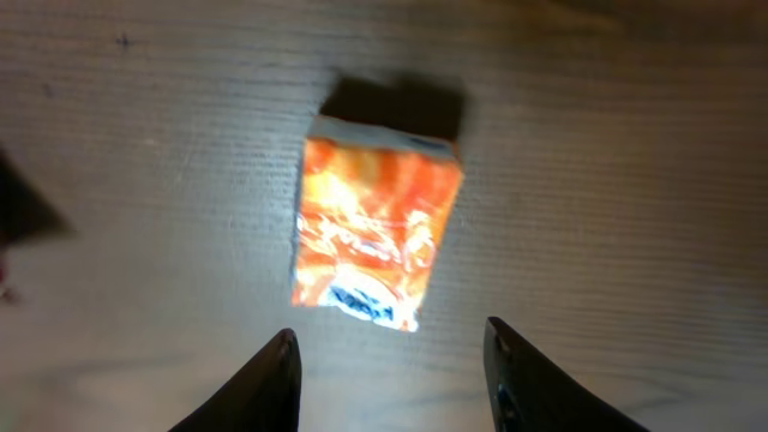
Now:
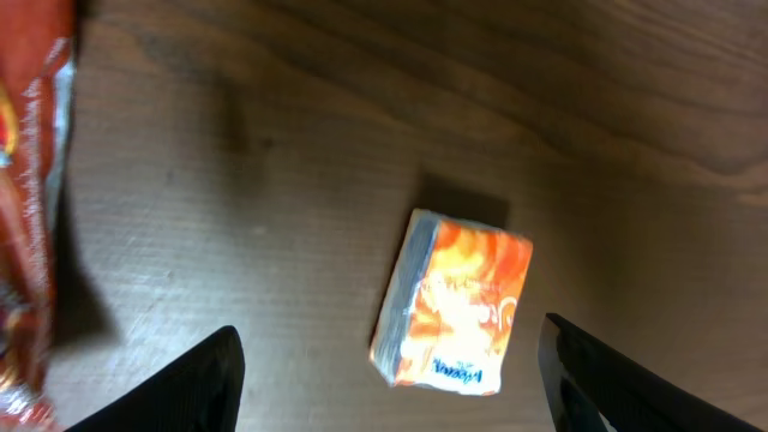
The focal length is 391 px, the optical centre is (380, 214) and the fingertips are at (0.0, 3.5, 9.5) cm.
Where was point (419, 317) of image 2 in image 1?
[309, 244]
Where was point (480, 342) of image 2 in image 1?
[385, 280]
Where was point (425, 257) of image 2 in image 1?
[299, 181]
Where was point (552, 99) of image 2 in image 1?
out of view
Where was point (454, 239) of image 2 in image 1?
[326, 162]
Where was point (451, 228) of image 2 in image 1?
[320, 149]
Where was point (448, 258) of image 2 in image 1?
[325, 185]
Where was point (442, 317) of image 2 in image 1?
[334, 248]
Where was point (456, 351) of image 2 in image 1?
[358, 284]
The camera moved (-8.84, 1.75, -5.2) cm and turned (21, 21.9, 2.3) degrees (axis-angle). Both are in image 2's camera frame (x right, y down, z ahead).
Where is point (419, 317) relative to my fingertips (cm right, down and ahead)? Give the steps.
Match in image 1: (309, 244)
Lens distortion: small
Without the rotation = (309, 244) rotated by (-21, -21.9, -2.3) degrees = (117, 429)
Parallax in x = 117 - 419 = -302 px
Pixels from centre = 117 - 380 = -263 px
Depth = (focal length × move right - pixels from centre × move ahead) / parallax = (391 × (-8.84) - (-263) × (-5.2)) / (-302) = (-3456.44 - 1367.6) / (-302) = -4824.04 / (-302) = 16.0 cm
Right of the camera = (x - centre x) × depth / focal length = (419 - 380) × 16.0 / 391 = 1.6 cm
Down from the camera = (y - centre y) × depth / focal length = (317 - 214) × 16.0 / 391 = 4.2 cm
Offset = (right, down, depth) - fingertips = (1.6, 4.2, 16.0) - (0.0, 3.5, 9.5) = (1.6, 0.7, 6.5) cm
Between the fingers? no
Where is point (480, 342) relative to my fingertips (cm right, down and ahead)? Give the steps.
Match in image 1: (385, 280)
Lens distortion: small
Without the rotation = (385, 280) rotated by (-21, -21.9, -2.3) degrees = (222, 463)
Parallax in x = 222 - 480 = -258 px
Pixels from centre = 222 - 380 = -158 px
Depth = (focal length × move right - pixels from centre × move ahead) / parallax = (391 × (-8.84) - (-158) × (-5.2)) / (-258) = (-3456.44 - 821.6) / (-258) = -4278.04 / (-258) = 16.6 cm
Right of the camera = (x - centre x) × depth / focal length = (480 - 380) × 16.6 / 391 = 4.2 cm
Down from the camera = (y - centre y) × depth / focal length = (342 - 214) × 16.6 / 391 = 5.4 cm
Offset = (right, down, depth) - fingertips = (4.2, 5.4, 16.6) - (0.0, 3.5, 9.5) = (4.2, 1.9, 7.1) cm
Between the fingers? no
